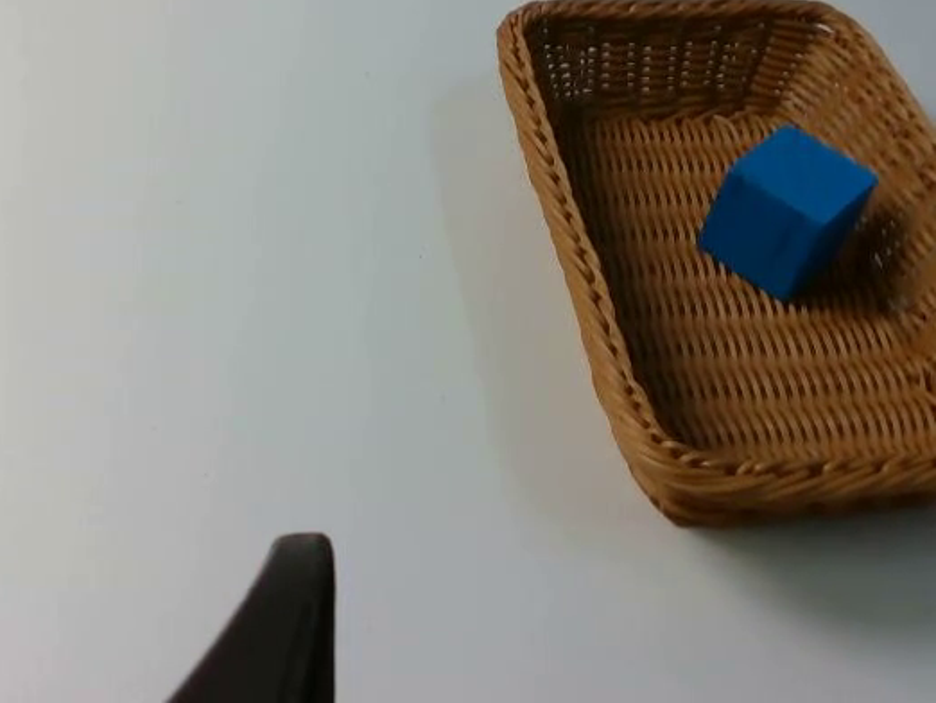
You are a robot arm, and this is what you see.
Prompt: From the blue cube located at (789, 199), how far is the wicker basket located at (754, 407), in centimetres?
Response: Looks like 9.3 cm.

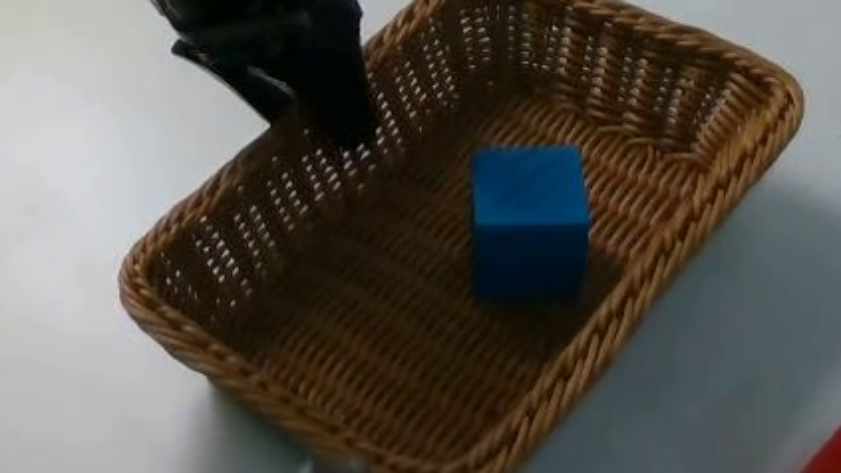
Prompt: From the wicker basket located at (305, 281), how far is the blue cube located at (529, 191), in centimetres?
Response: Looks like 11.8 cm.

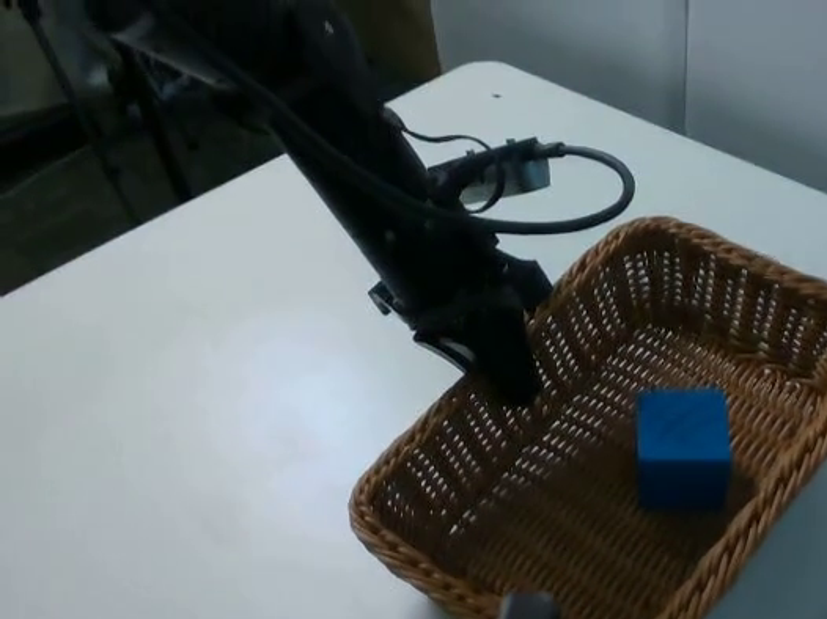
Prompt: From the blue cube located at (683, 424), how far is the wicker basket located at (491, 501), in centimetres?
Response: Looks like 12.7 cm.

